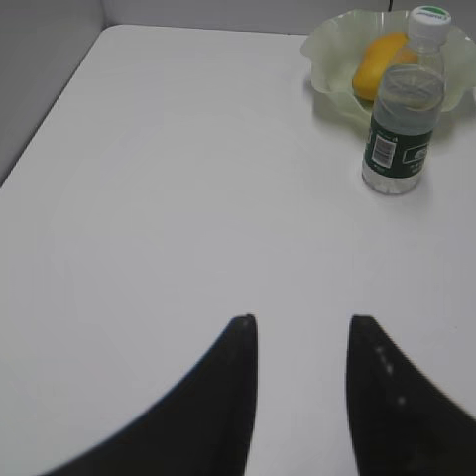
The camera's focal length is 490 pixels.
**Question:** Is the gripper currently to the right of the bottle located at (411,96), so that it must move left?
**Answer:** No

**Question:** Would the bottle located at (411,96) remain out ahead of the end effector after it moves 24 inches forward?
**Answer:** No

